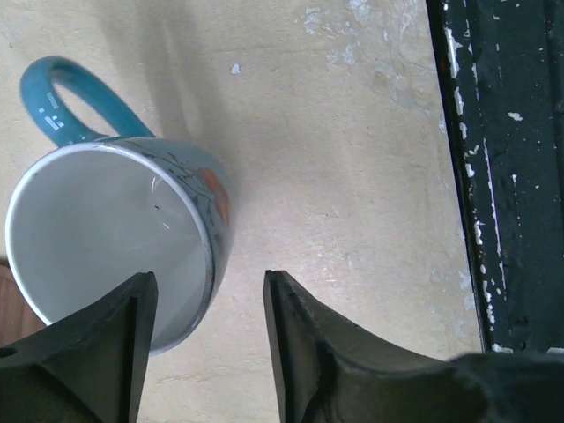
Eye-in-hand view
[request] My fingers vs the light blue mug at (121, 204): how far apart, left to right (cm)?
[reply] Left by 5.2 cm.
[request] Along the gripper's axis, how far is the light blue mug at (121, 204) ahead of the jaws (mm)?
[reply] 61 mm.
